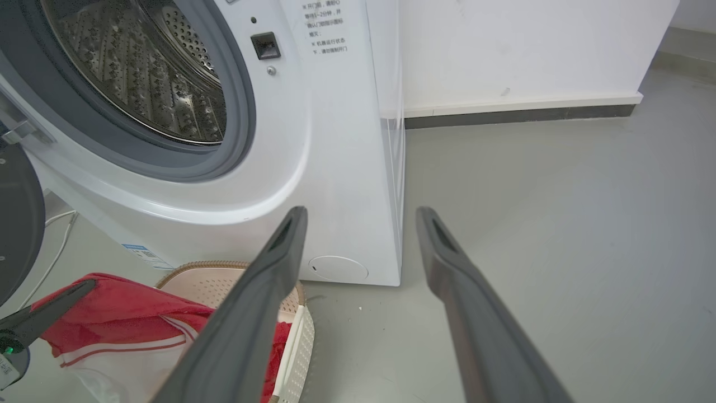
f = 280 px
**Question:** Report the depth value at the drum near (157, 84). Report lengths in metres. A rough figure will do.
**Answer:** ~0.63 metres

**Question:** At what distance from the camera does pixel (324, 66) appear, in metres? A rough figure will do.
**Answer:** ~0.24 metres

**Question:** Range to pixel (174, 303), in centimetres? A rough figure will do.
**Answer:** ~34 centimetres

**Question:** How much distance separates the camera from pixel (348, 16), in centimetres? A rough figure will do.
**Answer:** ~21 centimetres

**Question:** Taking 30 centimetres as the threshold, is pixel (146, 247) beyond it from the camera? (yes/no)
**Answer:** yes

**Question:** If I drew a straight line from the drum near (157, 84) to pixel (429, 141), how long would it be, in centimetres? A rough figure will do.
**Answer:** ~76 centimetres

